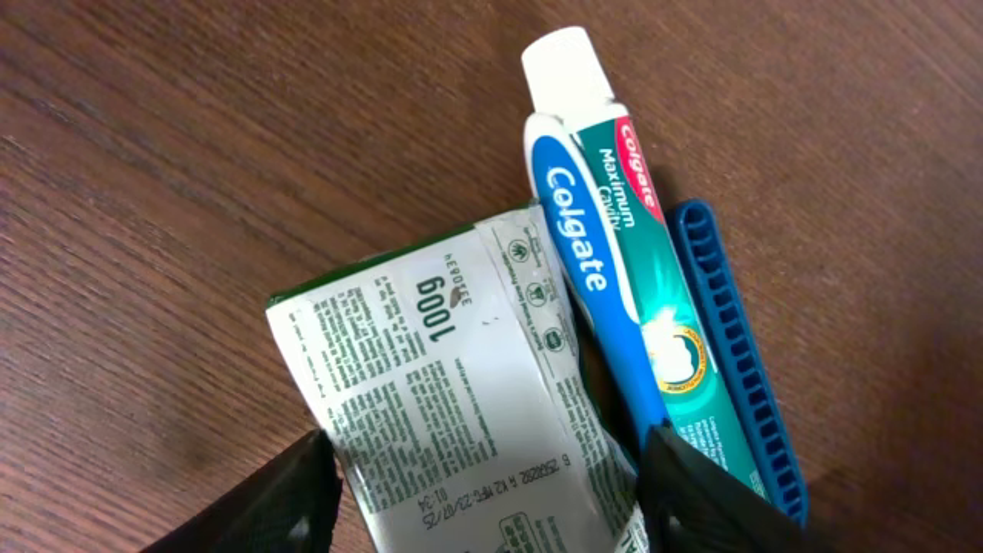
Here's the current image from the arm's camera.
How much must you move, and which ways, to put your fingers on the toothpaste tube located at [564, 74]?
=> Right 0.6 in, then up 2.5 in, then forward 1.9 in.
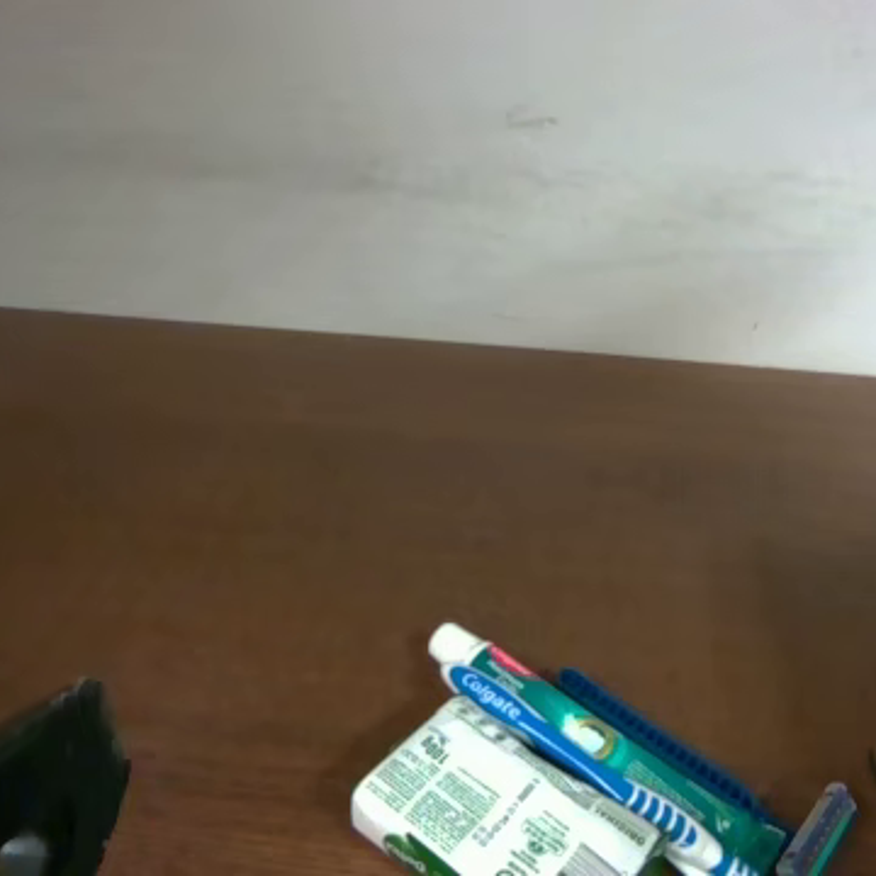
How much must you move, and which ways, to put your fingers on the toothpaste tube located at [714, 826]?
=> Right 2.7 in, then down 6.1 in, then forward 4.2 in.
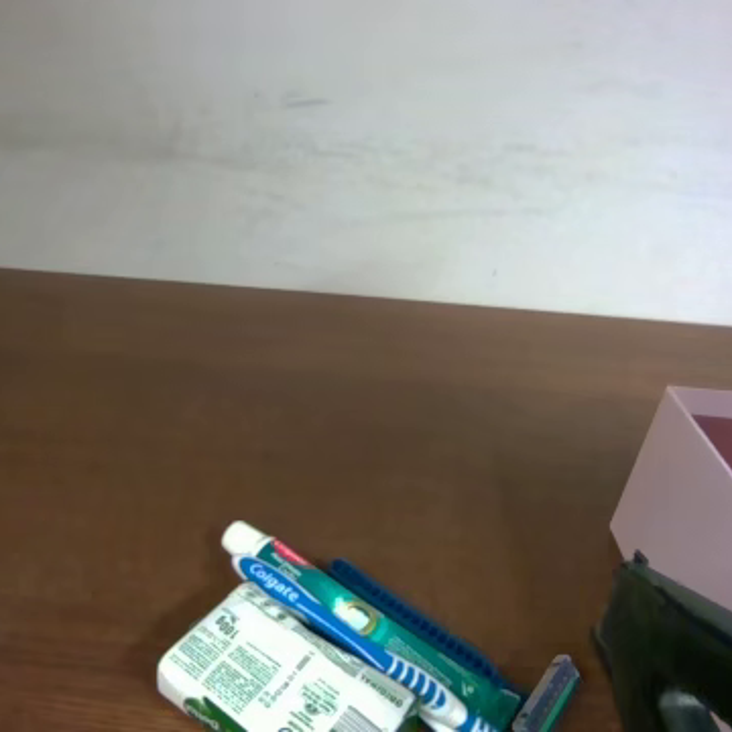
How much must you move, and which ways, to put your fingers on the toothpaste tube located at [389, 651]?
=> Right 1.6 in, then down 5.9 in, then forward 4.7 in.
